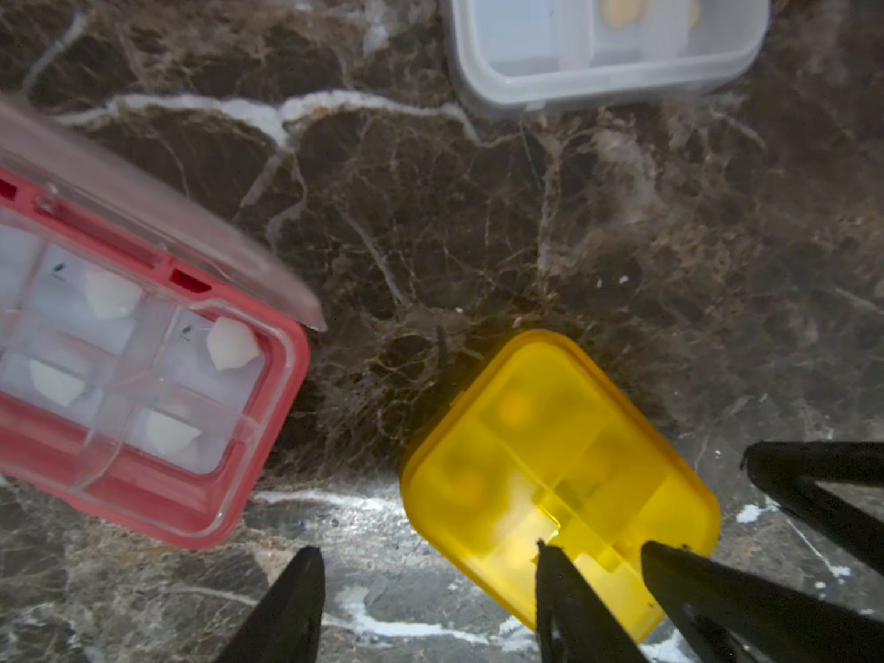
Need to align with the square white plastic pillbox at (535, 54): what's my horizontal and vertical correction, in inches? right: 1.3 inches, then up: 4.3 inches
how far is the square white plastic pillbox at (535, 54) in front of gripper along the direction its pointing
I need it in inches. 3.1 inches
